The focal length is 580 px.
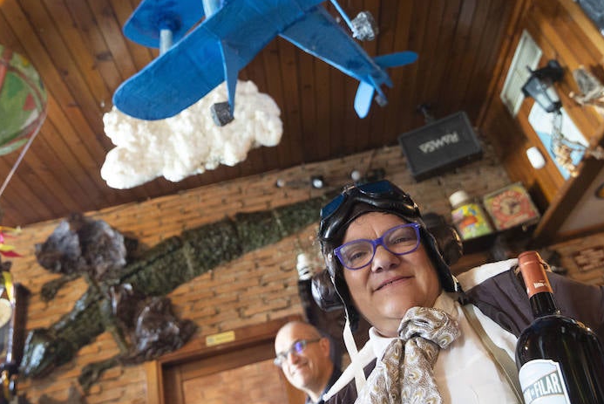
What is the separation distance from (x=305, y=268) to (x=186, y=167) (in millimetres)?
950

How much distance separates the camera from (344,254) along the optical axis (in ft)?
4.26

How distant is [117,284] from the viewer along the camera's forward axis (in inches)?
193

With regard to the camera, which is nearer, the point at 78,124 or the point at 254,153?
the point at 78,124

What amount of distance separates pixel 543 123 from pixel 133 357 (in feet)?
11.9

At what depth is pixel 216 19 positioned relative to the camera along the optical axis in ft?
7.45

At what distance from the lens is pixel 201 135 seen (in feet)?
11.6

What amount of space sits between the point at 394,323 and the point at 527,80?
3.34 meters

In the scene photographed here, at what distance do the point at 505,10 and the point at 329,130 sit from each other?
1.75 m

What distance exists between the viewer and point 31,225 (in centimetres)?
532

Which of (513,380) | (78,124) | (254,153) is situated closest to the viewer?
(513,380)

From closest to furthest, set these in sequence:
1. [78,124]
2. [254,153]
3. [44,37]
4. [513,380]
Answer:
[513,380], [44,37], [78,124], [254,153]

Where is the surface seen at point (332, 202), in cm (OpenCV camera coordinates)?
(7, 0, 137)

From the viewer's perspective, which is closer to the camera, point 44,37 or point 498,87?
point 44,37

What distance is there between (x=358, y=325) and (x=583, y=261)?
4.04 meters

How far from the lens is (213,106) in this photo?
258 cm

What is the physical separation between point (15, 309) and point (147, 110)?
293 cm

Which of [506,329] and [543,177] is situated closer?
[506,329]

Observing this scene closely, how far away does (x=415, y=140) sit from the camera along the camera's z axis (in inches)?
194

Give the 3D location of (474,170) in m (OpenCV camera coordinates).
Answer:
(1.59, -0.30, 5.34)

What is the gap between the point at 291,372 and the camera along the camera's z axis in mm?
2588

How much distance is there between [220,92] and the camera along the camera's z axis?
3.54 meters

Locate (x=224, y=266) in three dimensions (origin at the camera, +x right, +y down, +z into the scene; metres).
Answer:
(-0.67, 0.54, 5.02)
